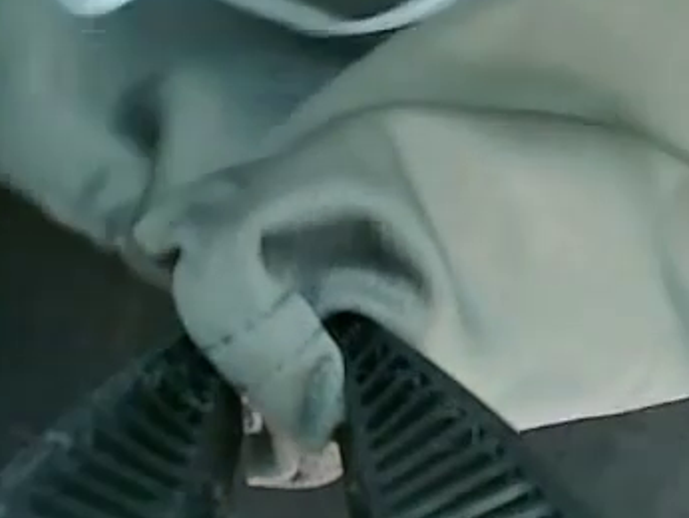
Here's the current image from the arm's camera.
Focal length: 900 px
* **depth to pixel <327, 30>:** 17.9 centimeters
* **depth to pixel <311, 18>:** 17.9 centimeters
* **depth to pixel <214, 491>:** 10.5 centimeters
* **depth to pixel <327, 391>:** 11.8 centimeters
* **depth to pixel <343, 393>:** 11.6 centimeters
